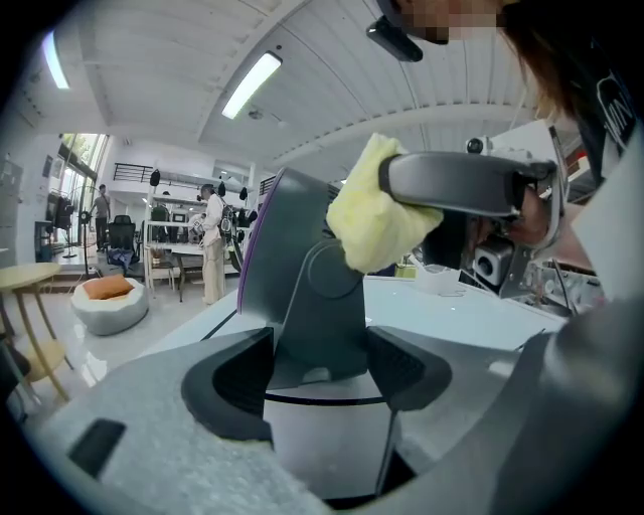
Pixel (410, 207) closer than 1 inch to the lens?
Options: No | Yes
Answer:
No
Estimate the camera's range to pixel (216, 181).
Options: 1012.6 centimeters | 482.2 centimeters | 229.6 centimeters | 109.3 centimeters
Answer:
229.6 centimeters
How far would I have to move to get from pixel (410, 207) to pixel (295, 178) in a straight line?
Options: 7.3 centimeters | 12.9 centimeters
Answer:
7.3 centimeters
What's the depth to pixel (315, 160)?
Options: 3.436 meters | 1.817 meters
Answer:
3.436 meters
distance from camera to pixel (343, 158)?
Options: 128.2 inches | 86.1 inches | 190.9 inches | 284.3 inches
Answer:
128.2 inches
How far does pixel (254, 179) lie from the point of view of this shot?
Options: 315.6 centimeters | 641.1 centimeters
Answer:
315.6 centimeters
